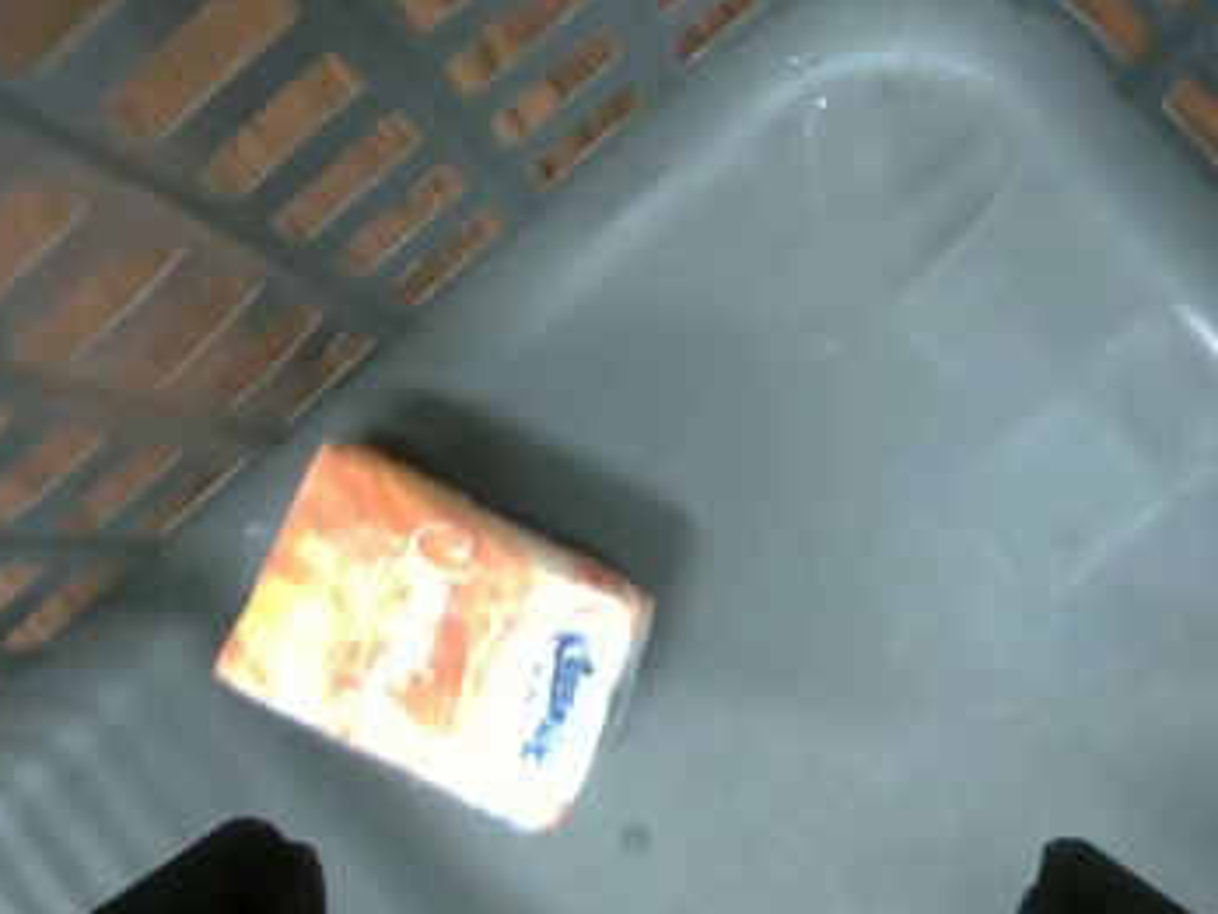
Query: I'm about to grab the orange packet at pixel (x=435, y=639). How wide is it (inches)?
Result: 2.1 inches
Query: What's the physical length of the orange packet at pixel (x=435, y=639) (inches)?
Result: 2.9 inches
